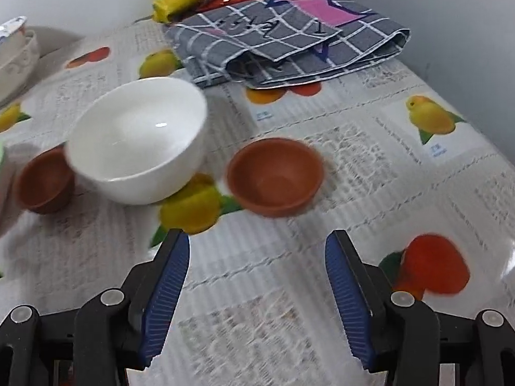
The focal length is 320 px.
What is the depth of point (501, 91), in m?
0.340
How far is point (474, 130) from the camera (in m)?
0.281
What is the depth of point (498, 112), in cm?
35.6
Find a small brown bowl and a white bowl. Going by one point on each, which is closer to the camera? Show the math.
Small brown bowl: at (275, 177), depth ≈ 25.3 cm
White bowl: at (140, 142), depth ≈ 29.6 cm
Comparison: 25.3 < 29.6
Closer to the camera: small brown bowl
